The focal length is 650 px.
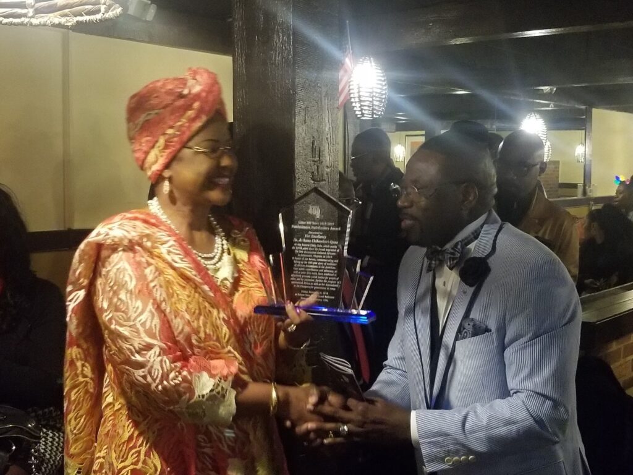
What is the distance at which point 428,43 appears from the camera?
4.17 meters

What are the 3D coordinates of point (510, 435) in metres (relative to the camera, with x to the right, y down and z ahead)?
(0.41, 0.42, 1.39)

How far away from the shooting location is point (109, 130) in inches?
149

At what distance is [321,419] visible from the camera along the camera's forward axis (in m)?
1.49

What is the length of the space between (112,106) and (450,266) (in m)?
2.81

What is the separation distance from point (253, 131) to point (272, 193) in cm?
18

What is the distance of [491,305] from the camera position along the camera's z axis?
144cm

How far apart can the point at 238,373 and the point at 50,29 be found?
2798 mm

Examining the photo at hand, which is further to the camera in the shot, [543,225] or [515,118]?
[515,118]

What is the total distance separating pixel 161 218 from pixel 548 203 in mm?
1930

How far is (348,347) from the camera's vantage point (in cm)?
203

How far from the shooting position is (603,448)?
240 cm

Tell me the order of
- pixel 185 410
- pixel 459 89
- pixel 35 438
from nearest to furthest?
pixel 185 410
pixel 35 438
pixel 459 89

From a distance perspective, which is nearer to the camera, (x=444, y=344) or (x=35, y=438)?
(x=444, y=344)

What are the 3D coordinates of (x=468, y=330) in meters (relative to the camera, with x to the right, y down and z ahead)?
(0.34, 0.21, 1.46)

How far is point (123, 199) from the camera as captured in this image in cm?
388

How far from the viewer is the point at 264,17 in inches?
68.3

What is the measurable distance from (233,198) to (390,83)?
628cm

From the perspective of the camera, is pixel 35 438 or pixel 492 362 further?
pixel 35 438

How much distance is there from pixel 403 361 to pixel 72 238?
2478 millimetres

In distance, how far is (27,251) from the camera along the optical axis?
90.6 inches

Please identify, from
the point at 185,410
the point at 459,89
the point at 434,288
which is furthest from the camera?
the point at 459,89

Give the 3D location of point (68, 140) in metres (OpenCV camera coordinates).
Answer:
(-1.37, -0.54, 3.61)
